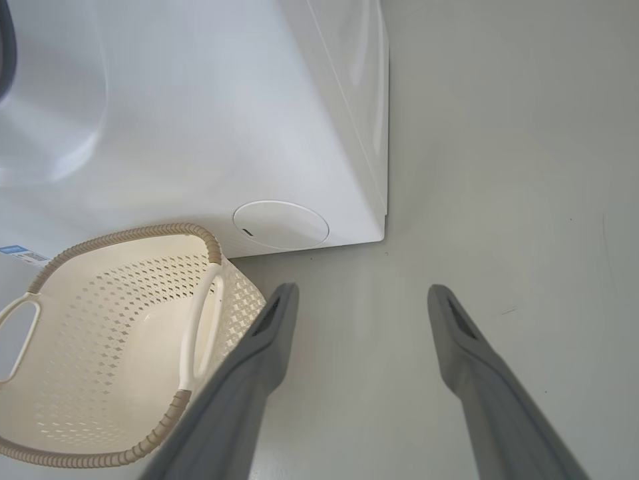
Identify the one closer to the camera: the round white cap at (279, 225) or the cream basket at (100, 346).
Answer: round white cap
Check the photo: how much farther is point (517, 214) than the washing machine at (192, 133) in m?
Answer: 0.088
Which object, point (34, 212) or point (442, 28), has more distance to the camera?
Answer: point (442, 28)
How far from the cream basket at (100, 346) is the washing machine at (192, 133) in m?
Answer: 0.360
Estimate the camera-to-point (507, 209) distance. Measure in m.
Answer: 0.350
